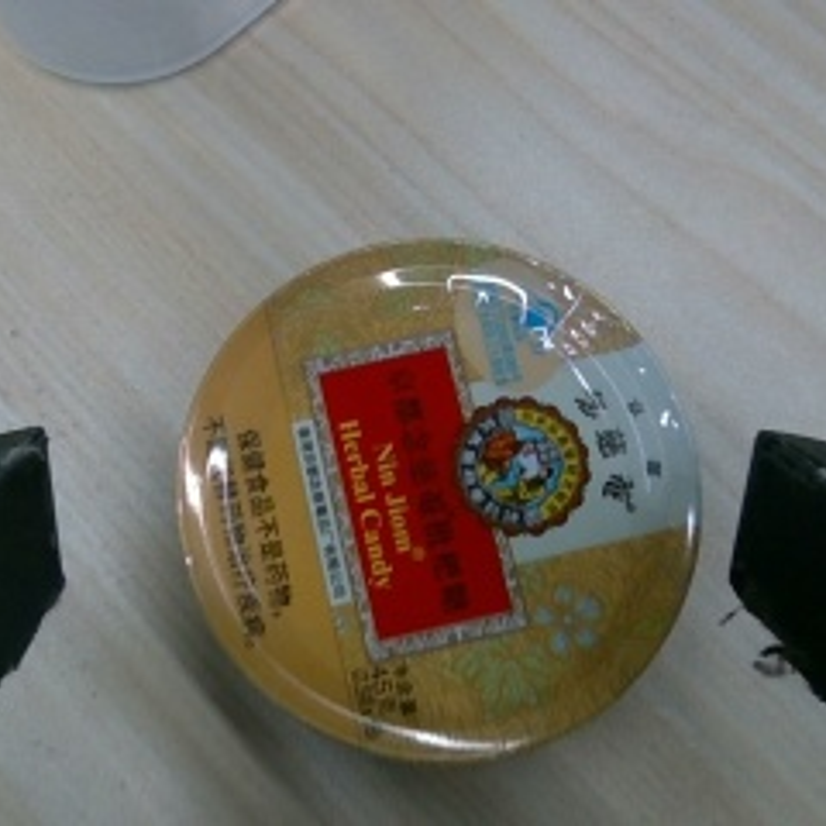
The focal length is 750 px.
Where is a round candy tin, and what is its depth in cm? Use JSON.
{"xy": [438, 476], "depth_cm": 9.9}
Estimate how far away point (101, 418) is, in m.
0.13
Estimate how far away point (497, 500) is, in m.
0.10
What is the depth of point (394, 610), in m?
0.10
